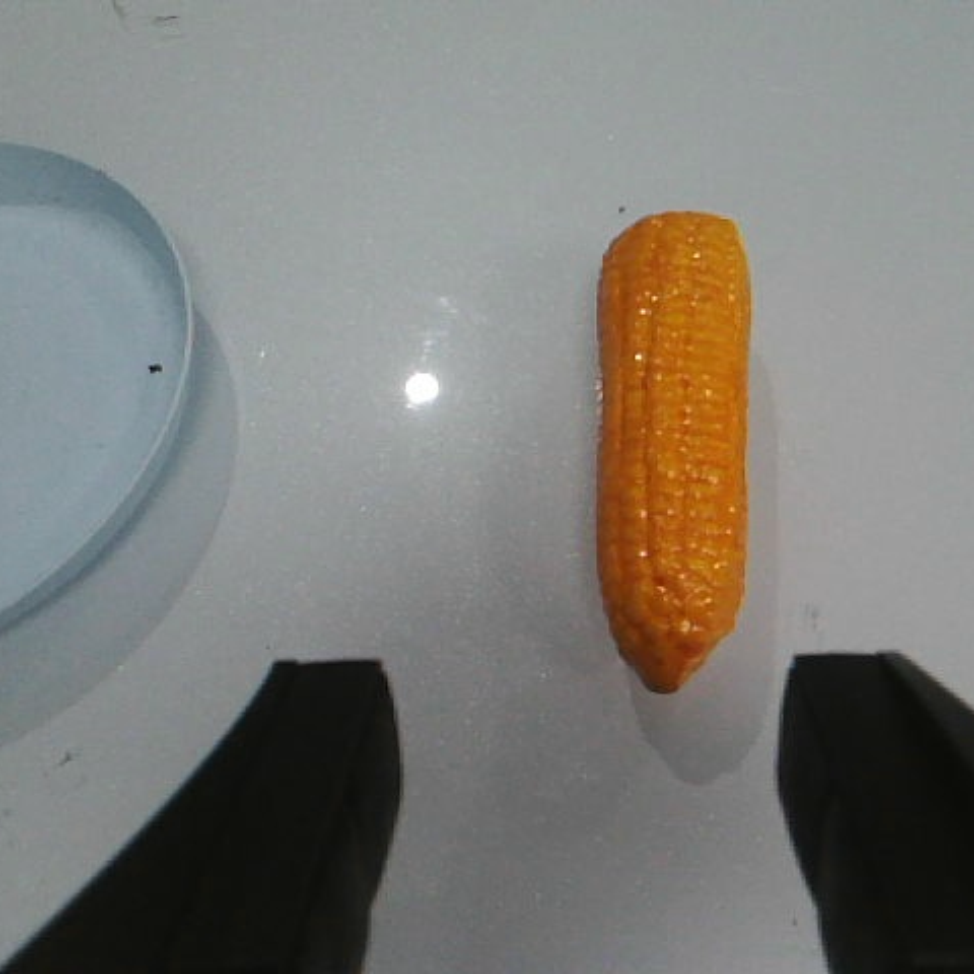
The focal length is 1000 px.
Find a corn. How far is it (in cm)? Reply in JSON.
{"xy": [676, 274], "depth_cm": 26.9}
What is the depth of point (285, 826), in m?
0.083
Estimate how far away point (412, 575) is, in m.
0.282
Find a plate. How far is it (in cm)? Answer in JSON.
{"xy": [57, 329], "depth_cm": 32.3}
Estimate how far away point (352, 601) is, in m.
0.279
